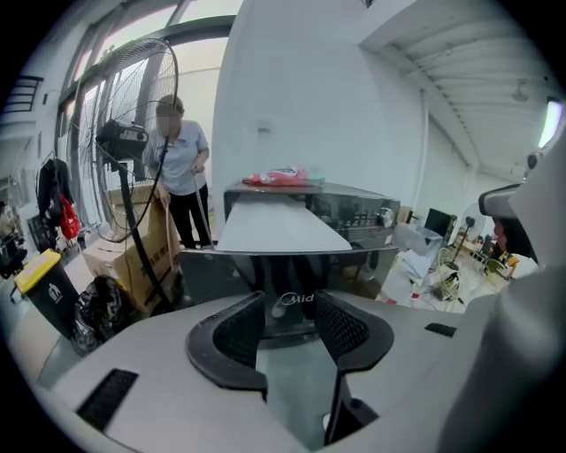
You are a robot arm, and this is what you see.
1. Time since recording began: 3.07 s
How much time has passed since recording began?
3.07 seconds
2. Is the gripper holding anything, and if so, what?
No, the gripper's jaws are open with nothing held between them.
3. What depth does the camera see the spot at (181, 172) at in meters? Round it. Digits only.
0.77
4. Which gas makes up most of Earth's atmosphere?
Nitrogen
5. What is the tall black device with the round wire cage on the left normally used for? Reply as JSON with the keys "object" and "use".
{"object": "standing fan", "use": "blowing air to cool people or a room"}
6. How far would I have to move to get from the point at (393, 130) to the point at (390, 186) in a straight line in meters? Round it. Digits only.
0.63
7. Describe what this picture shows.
A wide-angle view from a gripper shows a microwave with its door open in a white-walled workspace, with a person in a light blue shirt standing behind a fan and a cardboard box on the left.
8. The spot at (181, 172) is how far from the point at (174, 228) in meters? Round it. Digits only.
0.58
